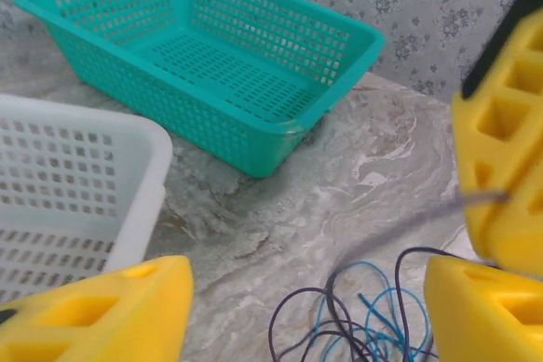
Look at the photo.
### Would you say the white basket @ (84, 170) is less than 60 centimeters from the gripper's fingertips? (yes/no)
yes

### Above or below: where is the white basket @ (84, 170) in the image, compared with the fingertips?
above

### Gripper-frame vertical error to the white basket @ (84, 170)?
down by 7.6 centimeters

